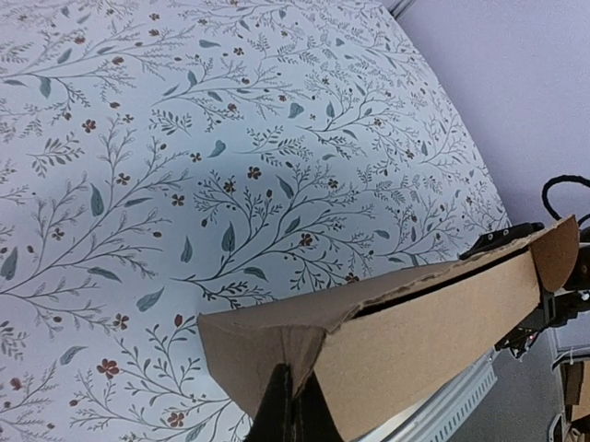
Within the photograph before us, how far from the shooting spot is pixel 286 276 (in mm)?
329

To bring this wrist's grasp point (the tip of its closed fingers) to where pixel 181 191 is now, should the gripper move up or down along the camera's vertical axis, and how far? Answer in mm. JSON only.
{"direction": "up", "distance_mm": 79}

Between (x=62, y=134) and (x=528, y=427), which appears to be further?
(x=528, y=427)

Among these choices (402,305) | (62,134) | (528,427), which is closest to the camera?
(402,305)

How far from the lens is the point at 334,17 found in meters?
0.55

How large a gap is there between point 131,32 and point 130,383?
427mm

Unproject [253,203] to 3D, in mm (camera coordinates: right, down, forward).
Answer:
(-42, -14, 341)

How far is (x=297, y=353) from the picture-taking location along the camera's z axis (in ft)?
0.29

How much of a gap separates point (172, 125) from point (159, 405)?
11.49 inches

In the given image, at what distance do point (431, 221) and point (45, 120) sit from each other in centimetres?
54.2

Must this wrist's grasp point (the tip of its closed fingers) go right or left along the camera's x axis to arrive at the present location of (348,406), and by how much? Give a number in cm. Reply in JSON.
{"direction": "right", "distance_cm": 2.5}

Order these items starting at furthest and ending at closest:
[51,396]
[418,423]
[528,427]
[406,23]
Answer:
1. [406,23]
2. [528,427]
3. [418,423]
4. [51,396]

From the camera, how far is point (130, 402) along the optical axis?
222mm

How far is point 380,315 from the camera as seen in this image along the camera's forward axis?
5.30 inches

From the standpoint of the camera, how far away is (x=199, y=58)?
1.233ft

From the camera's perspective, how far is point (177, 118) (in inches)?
13.19

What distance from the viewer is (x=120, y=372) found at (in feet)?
0.75

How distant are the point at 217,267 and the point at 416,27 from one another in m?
0.81

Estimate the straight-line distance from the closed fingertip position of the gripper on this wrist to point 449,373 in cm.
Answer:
11.5

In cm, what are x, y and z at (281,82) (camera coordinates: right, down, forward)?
(-1.5, -19.1, 42.0)

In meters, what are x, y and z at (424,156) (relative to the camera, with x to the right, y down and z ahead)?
(0.230, -0.104, 0.506)

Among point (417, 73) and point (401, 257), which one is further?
point (417, 73)

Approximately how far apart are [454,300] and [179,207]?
10.18 inches

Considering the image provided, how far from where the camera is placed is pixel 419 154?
50.2cm

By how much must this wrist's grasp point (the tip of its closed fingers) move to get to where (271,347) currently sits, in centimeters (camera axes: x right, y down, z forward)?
(-0.8, -0.5, 1.3)

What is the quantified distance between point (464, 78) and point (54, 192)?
82.7 cm

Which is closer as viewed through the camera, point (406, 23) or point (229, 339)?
point (229, 339)
